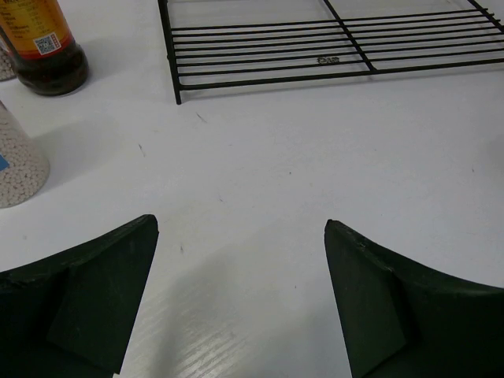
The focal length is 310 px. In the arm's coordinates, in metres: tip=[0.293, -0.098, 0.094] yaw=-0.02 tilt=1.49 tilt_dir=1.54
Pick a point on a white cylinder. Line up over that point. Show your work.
White cylinder: pixel (24, 163)
Spot straight below the gripper: (236, 281)
Gap right in the picture ≈ -0.161 m
Gap up in the picture ≈ 0.075 m
Picture right, in the arm's axes = (cos(yaw), sin(yaw)) = (cos(-0.02), sin(-0.02)) = (1.000, -0.020)
Picture up, in the arm's axes = (-sin(yaw), cos(yaw)) = (0.020, 1.000)
Move = gap right × picture right + gap up × picture up = -0.161 × (1.000, -0.020) + 0.075 × (0.020, 1.000) = (-0.160, 0.078) m
Goal = tip + move = (0.293, -0.098) + (-0.160, 0.078) = (0.133, -0.020) m
Distance to move = √((-0.160)² + 0.078²) = 0.178 m
Lined up to begin with (within 0.02 m)? 0.178 ≥ 0.02, so no
